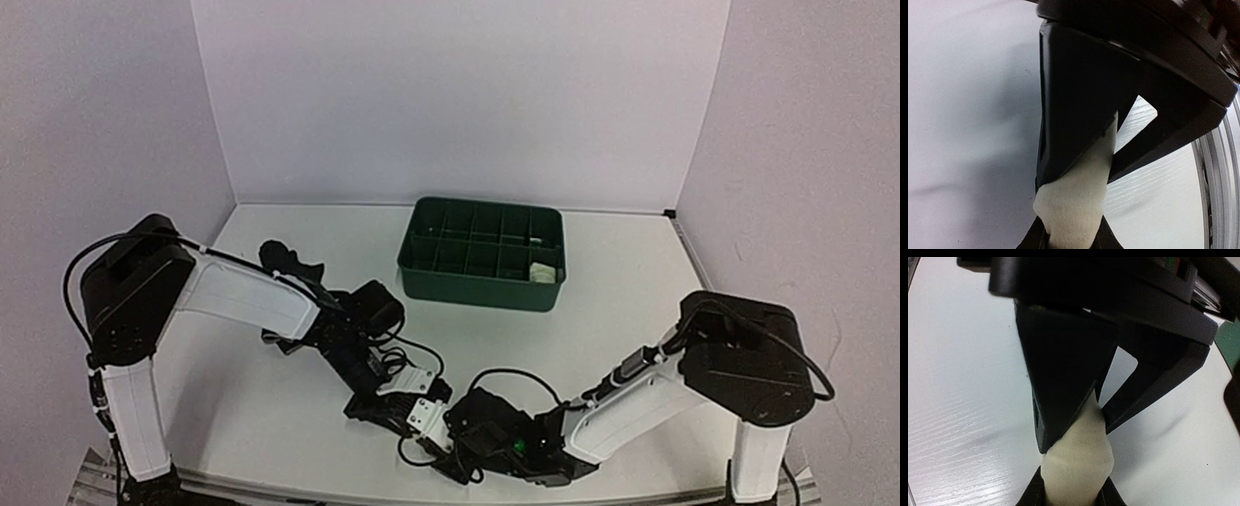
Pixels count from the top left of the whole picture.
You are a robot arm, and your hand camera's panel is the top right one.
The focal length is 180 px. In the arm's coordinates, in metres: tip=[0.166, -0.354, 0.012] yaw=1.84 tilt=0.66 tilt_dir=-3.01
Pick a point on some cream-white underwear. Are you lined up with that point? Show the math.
Cream-white underwear: pixel (1074, 212)
Spot straight below the gripper: (1068, 212)
Gap right in the image ≈ -0.001 m
Gap up in the image ≈ 0.011 m
Image right, in the arm's axes = (cos(yaw), sin(yaw)) = (cos(1.84), sin(1.84)) = (-0.266, 0.964)
Image up, in the arm's axes = (-sin(yaw), cos(yaw)) = (-0.964, -0.266)
Move = gap right × image right + gap up × image up = -0.001 × (-0.266, 0.964) + 0.011 × (-0.964, -0.266) = (-0.010, -0.004) m
Target = tip + move = (0.166, -0.354) + (-0.010, -0.004) = (0.156, -0.358) m
Length of the move = √((-0.010)² + (-0.004)²) = 0.011 m
Lined up (within 0.02 m)? 0.011 < 0.02, so yes
